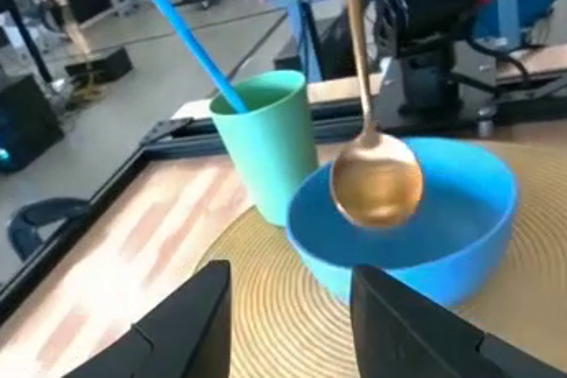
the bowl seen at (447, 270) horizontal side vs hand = Right.
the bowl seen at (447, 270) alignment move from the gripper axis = 0.097m right, 0.081m down.
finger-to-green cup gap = 0.326m.
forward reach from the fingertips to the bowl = 0.165m.
